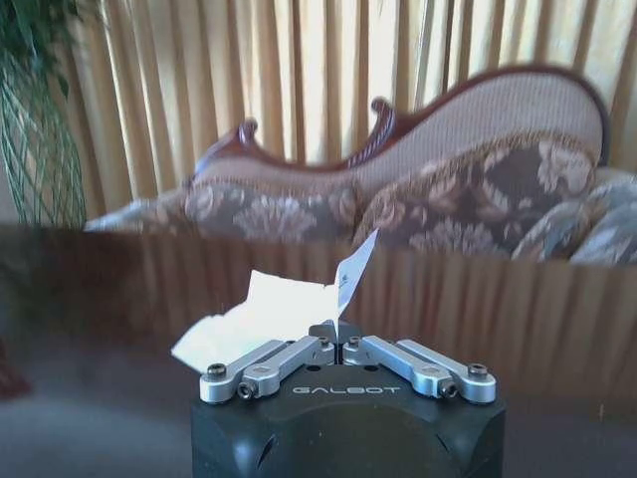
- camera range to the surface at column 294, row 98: 2.10 metres
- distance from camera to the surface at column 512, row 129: 1.34 metres
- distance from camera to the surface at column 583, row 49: 1.75 metres
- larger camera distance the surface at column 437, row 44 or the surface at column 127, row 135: The surface at column 127, row 135
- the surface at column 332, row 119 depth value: 2.09 metres
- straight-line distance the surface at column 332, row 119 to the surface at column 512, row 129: 0.98 metres
